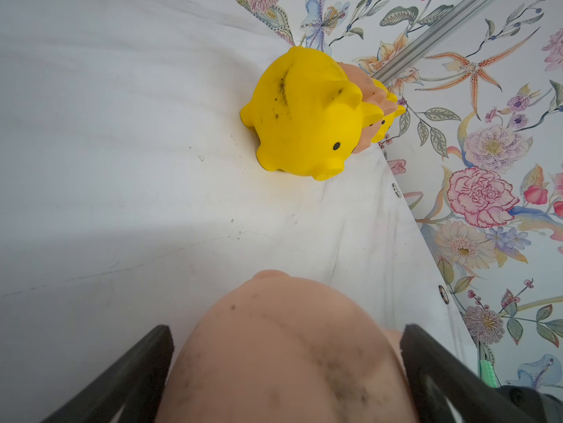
Less than 1 m from the camera: is that where the surface at [536, 237] is? Answer: yes
Where along the depth axis is the surface at [557, 227], counting from the camera in m? Number only. Answer: 0.517
Which one is more in the foreground, the surface at [311, 238] or the surface at [428, 351]? Answer: surface at [428, 351]
What distance separates the surface at [327, 121] from the camera in m? Number only. Answer: 0.186
In terms of distance from the camera, does the surface at [150, 73] exceed the surface at [65, 104]? Answer: yes
